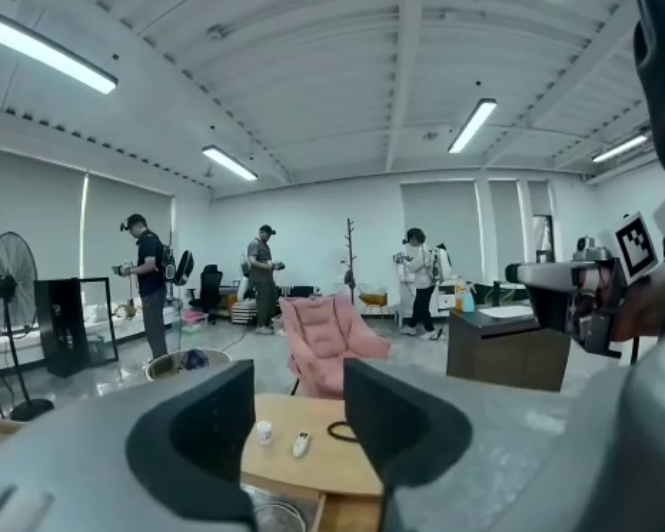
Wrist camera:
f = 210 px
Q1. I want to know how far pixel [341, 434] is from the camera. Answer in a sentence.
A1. From the viewpoint of this photo, pixel [341, 434] is 30 inches away.

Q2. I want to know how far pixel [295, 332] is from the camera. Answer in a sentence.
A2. From the viewpoint of this photo, pixel [295, 332] is 59 inches away.

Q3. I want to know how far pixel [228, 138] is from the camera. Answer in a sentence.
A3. From the viewpoint of this photo, pixel [228, 138] is 95 inches away.

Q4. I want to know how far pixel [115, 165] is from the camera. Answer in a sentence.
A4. From the viewpoint of this photo, pixel [115, 165] is 79 inches away.

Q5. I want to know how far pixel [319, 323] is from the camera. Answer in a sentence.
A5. From the viewpoint of this photo, pixel [319, 323] is 69 inches away.

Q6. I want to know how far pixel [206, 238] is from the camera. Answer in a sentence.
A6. From the viewpoint of this photo, pixel [206, 238] is 165 inches away.

